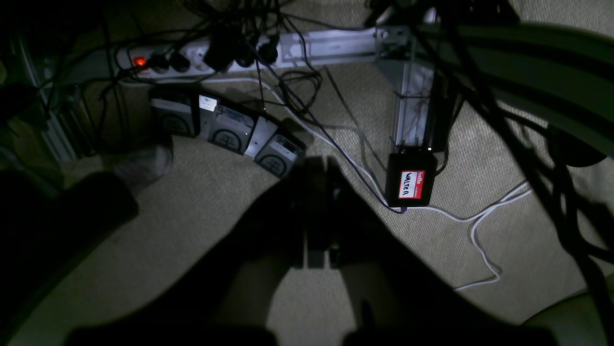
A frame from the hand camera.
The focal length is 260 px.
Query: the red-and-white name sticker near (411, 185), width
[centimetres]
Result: 5
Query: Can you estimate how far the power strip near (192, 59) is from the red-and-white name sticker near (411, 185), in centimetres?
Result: 52
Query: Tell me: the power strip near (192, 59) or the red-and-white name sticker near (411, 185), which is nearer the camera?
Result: power strip
